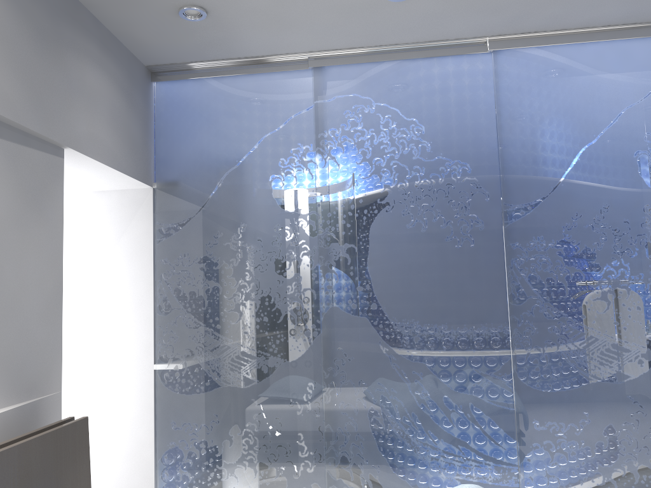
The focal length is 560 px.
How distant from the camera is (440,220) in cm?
327

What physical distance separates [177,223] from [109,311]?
0.70 m

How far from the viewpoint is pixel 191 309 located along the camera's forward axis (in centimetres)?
343

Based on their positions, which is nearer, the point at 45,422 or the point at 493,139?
the point at 45,422

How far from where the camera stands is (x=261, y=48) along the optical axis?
3330 millimetres

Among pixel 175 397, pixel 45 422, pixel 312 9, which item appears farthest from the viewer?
pixel 175 397

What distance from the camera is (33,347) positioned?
232 cm

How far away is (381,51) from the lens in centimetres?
340

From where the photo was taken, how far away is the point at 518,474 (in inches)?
122

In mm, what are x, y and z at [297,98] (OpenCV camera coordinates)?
(-174, -893, 3467)

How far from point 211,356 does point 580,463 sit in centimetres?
215

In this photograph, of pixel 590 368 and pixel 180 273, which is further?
pixel 180 273

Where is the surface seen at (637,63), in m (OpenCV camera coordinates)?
(1.76, -1.02, 3.19)

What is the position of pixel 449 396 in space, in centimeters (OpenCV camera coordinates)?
(70, 86, 317)

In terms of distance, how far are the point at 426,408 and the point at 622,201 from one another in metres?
1.59

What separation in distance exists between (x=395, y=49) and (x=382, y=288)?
4.71 feet

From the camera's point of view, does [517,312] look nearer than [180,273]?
Yes

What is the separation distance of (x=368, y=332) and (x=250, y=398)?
803 millimetres

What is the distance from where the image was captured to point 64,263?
3.58 m

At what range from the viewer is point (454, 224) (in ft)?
10.7

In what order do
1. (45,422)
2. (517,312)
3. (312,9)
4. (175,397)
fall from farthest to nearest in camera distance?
1. (175,397)
2. (517,312)
3. (312,9)
4. (45,422)

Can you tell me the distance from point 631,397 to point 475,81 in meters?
1.96

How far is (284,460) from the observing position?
328 centimetres
